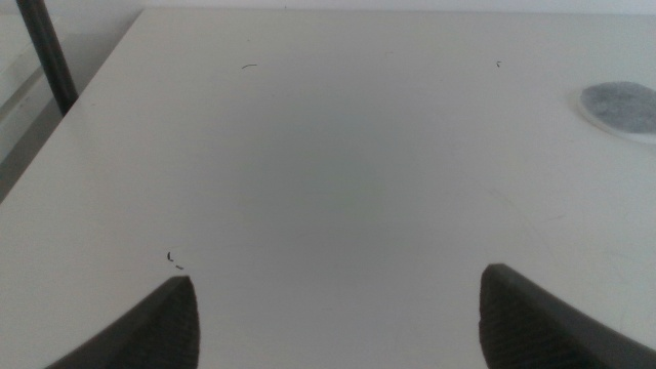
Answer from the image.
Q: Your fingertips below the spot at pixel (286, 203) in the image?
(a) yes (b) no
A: (a)
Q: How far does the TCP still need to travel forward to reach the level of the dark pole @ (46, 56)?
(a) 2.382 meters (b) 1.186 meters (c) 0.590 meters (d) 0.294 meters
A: (d)
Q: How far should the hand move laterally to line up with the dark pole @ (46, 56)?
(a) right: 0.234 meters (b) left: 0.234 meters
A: (b)
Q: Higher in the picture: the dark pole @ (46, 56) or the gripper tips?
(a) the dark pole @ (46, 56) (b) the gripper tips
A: (a)
